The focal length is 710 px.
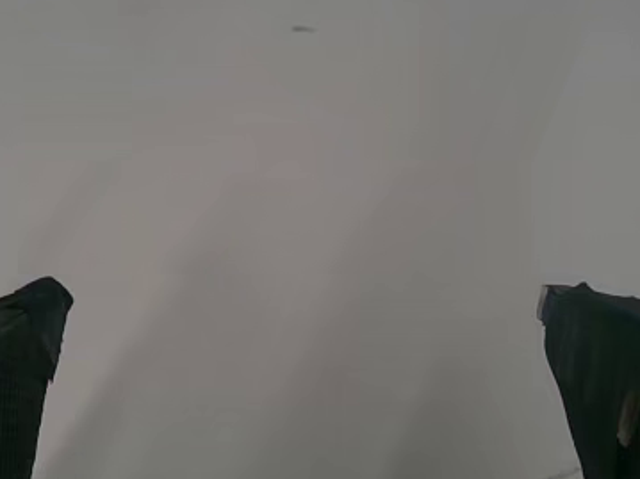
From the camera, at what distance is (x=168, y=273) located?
0.183 meters

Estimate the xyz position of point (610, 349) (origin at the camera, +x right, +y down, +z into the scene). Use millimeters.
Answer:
(34, 13, 86)

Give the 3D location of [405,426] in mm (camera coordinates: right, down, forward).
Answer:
(19, 41, 158)

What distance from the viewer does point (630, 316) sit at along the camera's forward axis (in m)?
0.083

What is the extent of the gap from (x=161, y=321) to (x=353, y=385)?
1.98 inches

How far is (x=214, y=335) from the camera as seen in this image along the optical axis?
17.4 cm

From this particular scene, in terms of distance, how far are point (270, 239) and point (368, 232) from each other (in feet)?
0.086

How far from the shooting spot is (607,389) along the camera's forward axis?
0.086m

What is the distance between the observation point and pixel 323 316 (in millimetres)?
178

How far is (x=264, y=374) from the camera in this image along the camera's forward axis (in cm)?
16.8

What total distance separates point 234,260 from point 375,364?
1.82 inches

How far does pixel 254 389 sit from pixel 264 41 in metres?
0.119

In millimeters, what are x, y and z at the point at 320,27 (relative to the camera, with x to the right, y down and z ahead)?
(0, -70, 233)

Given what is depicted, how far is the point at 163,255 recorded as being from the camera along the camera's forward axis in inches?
7.32

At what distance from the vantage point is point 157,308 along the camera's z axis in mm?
177

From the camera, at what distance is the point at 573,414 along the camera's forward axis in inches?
3.74
